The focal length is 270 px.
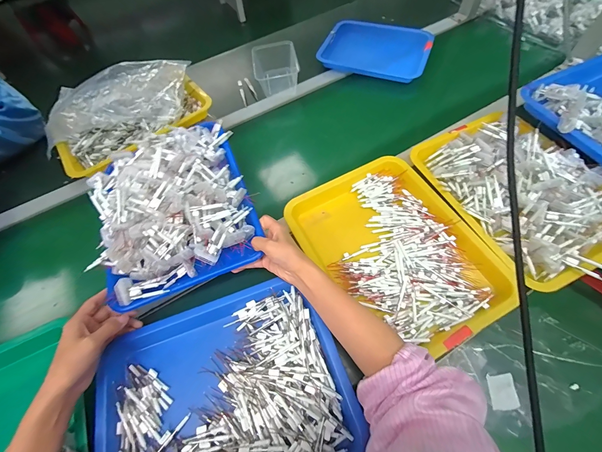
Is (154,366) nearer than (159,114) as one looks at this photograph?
Yes

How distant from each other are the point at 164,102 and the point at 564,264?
0.808 metres

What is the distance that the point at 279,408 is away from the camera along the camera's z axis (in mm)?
361

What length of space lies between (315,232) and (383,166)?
7.43 inches

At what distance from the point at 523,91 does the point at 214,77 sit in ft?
2.610

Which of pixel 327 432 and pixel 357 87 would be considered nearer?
pixel 327 432

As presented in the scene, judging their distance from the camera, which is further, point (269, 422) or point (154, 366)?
point (154, 366)

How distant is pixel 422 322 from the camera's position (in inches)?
16.25

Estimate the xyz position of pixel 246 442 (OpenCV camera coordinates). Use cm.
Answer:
(-6.9, 27.3, 34.5)

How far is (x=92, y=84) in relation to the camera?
25.68 inches

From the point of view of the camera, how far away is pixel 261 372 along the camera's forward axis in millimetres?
379

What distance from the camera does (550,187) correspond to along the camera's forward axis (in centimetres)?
43.0

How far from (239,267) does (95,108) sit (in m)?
0.532

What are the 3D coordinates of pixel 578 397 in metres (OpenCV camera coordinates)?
(0.885, 0.546, 0.873)

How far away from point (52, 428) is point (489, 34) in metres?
1.312

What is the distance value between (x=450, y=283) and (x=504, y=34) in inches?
34.13

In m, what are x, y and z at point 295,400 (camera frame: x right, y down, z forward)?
(-0.007, 0.232, 0.365)

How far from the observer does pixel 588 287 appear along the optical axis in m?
1.141

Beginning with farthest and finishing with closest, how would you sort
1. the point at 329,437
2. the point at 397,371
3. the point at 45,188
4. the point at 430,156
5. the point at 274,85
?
the point at 274,85
the point at 45,188
the point at 430,156
the point at 329,437
the point at 397,371

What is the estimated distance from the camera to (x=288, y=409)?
358 millimetres

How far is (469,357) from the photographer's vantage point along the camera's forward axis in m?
0.850

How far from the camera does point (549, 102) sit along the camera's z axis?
1.683 ft

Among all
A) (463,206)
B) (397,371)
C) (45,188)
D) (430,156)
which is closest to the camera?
(397,371)
